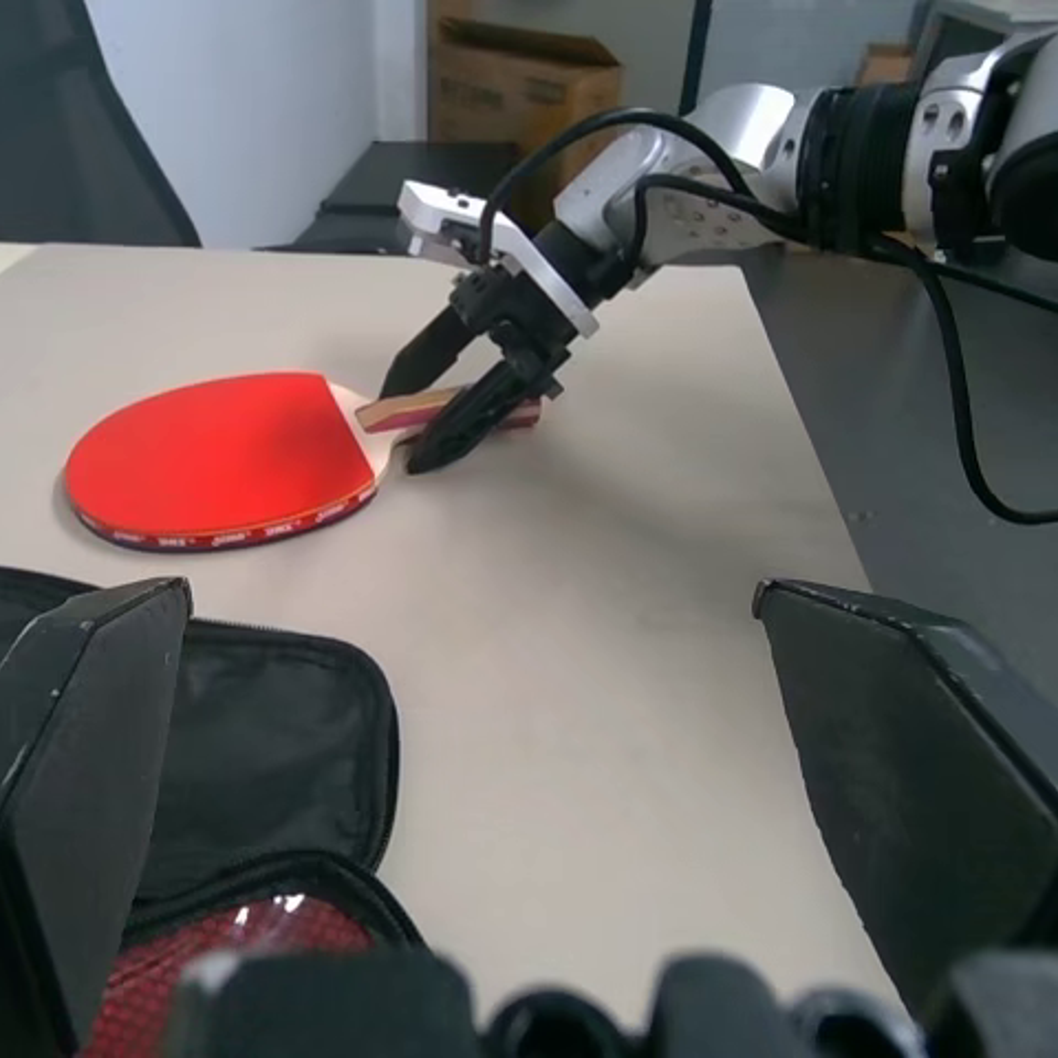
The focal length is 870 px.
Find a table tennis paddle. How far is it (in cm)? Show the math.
Position in the image: (241, 461)
Edge pixels: (67, 486), (407, 437)
Size in pixels = √((407 − 67)² + (486 − 437)²) = 344 px
Real size ≈ 17.3 cm
Depth = focal length × real size / size in pixels = 870 × 17.3 / 344 = 43.8 cm
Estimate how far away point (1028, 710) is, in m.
0.07
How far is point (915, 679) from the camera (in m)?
0.07
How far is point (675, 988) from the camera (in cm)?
5.0
